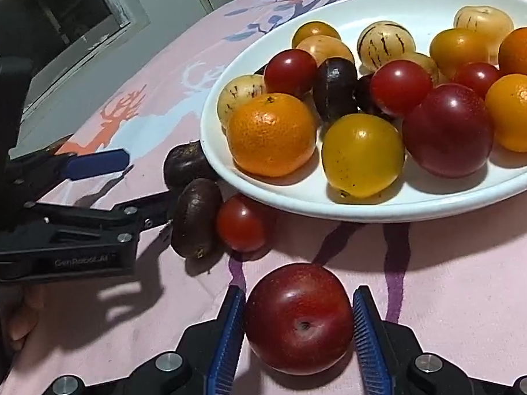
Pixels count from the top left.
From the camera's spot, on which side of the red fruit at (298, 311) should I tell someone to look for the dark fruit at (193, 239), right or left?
left
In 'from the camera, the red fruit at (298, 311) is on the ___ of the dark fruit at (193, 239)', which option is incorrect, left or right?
left
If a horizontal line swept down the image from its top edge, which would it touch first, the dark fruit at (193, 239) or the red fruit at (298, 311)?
the dark fruit
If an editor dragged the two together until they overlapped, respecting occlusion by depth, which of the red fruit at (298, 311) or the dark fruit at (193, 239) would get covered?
the dark fruit
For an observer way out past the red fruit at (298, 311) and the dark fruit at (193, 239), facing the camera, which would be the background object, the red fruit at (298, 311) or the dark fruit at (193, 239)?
the red fruit
